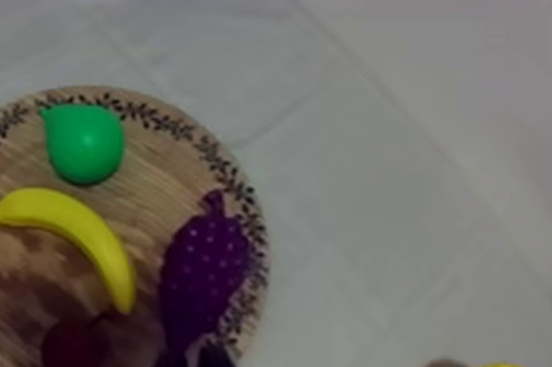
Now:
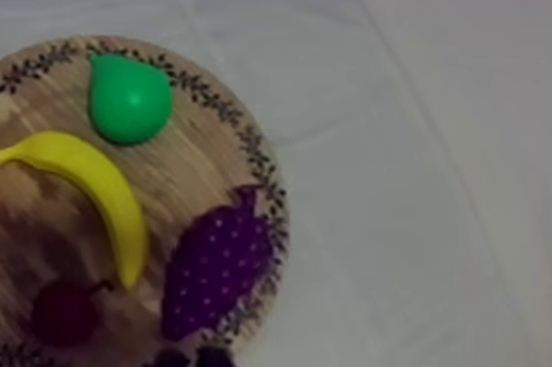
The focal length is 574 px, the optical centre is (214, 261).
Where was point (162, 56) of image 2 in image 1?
[107, 94]
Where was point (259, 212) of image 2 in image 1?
[230, 213]
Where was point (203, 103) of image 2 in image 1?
[155, 127]
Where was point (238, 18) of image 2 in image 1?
[169, 39]
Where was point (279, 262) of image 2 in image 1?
[262, 254]
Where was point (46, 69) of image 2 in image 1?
[3, 134]
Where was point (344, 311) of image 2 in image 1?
[339, 286]
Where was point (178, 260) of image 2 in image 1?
[165, 277]
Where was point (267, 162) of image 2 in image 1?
[229, 165]
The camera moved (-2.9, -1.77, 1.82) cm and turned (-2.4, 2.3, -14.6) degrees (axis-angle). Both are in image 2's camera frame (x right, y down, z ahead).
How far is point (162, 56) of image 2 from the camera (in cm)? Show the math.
In image 1: (107, 94)
Lens distortion: too large to triangulate
Depth by eye ≈ 47.1 cm
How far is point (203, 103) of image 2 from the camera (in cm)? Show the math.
In image 1: (155, 127)
Lens distortion: small
Without the rotation = (155, 127) rotated by (2.4, -2.3, 14.6) degrees = (170, 87)
Parallax in x = 170 − 203 = -33 px
Pixels from centre = 170 − 214 = -44 px
Depth = (focal length × move right − pixels from centre × move ahead) / parallax = (574 × (-2.9) − (-44) × 1.82) / (-33) = (-1664.6 − (-80.08)) / (-33) = -1584.52 / (-33) = 48.0 cm
